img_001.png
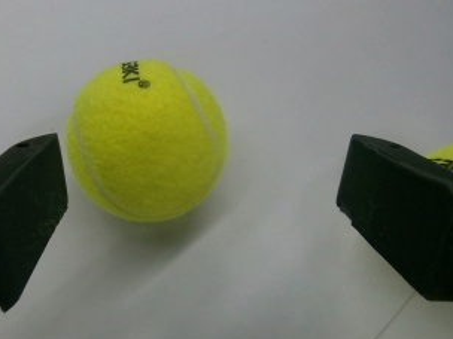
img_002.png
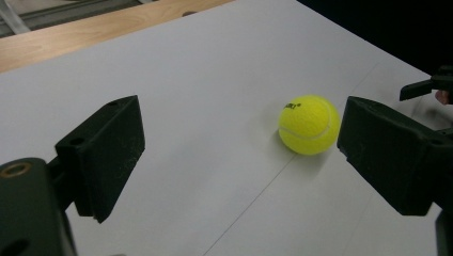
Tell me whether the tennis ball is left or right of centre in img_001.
left

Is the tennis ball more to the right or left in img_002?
right

